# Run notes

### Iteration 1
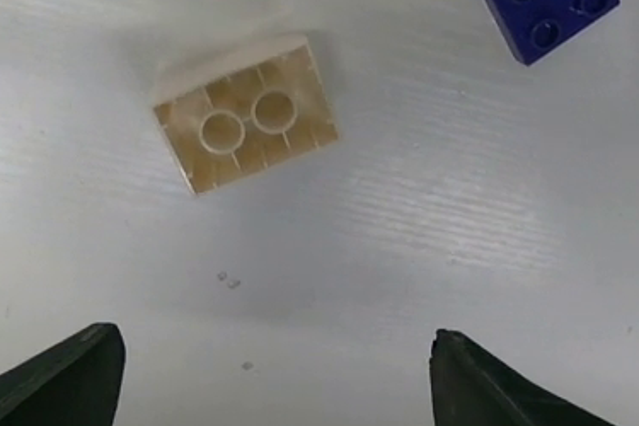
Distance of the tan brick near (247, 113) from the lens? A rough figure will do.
19 centimeters
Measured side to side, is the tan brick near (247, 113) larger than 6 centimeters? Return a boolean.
False

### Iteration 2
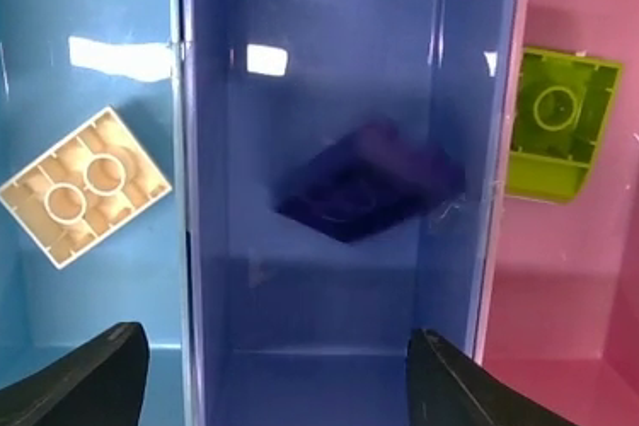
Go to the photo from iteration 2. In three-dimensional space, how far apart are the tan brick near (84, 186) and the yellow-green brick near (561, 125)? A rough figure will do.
15 centimeters
